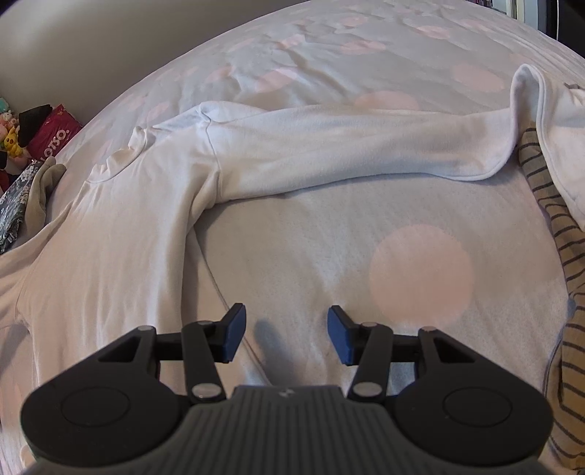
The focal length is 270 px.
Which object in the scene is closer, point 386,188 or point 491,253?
point 491,253

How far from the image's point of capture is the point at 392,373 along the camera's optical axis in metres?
0.124

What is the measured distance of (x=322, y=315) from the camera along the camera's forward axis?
0.169 m

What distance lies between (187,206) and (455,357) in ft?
0.723

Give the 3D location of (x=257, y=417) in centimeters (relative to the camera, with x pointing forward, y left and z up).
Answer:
(4.8, 0.6, -3.5)

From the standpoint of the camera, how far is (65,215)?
37.8cm

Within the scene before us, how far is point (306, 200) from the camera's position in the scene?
0.219 meters

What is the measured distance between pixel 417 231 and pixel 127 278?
10.38 inches

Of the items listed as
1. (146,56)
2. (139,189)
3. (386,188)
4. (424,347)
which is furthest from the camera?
(146,56)

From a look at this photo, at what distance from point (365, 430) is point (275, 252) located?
6.53 inches

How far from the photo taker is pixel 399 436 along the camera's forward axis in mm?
40

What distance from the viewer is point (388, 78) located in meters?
0.272

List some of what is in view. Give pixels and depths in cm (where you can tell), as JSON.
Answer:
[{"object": "white sweatshirt", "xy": [175, 204]}, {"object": "bed", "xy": [420, 234], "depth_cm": 17.4}]

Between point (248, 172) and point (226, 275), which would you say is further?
point (248, 172)

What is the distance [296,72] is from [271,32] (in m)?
0.335

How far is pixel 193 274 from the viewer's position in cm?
21.5

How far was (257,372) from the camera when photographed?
15.9 centimetres

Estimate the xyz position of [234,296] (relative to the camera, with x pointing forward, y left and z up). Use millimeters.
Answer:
(196, 39, -37)
